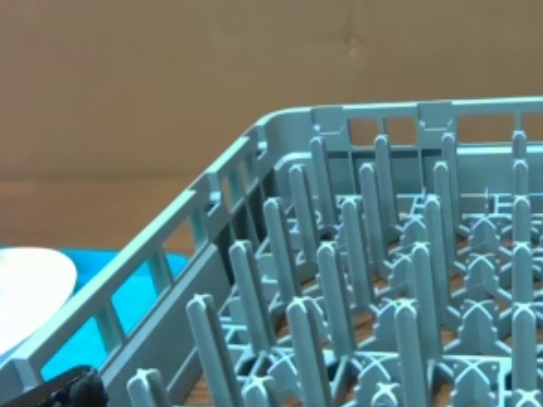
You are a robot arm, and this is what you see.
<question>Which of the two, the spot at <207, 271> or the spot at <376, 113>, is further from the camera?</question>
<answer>the spot at <376, 113></answer>
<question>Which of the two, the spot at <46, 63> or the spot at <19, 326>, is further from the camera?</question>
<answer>the spot at <46, 63></answer>
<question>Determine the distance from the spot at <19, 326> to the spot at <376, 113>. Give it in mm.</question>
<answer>305 mm</answer>
